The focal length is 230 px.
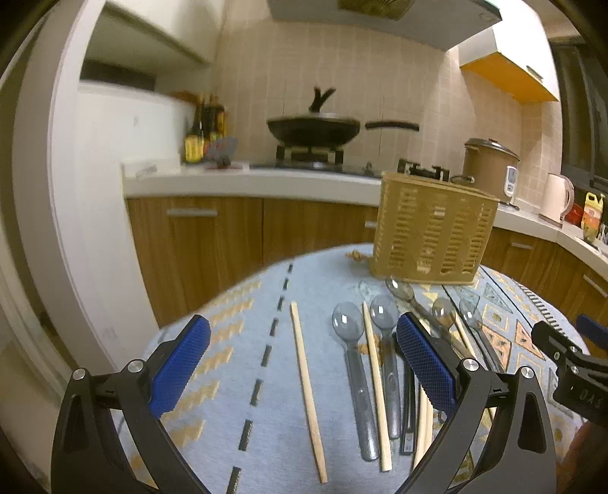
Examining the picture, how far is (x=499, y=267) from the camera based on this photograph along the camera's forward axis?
551 mm

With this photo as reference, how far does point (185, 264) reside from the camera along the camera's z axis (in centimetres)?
57.3

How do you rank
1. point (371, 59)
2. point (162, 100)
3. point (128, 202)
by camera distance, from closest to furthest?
point (128, 202) → point (162, 100) → point (371, 59)

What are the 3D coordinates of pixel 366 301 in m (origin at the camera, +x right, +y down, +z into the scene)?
(0.079, 0.061, 0.280)

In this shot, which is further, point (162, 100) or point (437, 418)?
point (162, 100)

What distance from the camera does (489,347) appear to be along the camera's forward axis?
0.621 ft

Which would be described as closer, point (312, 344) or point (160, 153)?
point (312, 344)

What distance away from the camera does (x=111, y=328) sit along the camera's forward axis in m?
0.45

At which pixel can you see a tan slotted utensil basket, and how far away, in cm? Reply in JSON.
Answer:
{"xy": [433, 234], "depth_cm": 28.4}

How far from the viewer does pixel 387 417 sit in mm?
140

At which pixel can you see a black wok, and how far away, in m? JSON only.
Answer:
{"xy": [315, 129], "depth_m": 0.607}

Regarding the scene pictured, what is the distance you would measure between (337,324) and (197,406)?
15.9 cm

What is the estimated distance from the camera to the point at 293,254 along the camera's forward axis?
1.814ft

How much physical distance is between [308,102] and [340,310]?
0.97 meters

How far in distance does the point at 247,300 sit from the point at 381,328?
159mm

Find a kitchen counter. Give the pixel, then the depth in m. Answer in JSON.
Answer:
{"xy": [266, 182], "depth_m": 0.469}

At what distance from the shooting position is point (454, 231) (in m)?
0.28

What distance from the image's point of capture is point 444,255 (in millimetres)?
294

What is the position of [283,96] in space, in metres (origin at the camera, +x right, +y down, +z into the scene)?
(-0.090, -0.694, 0.880)

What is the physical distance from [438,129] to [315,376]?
120.2 centimetres
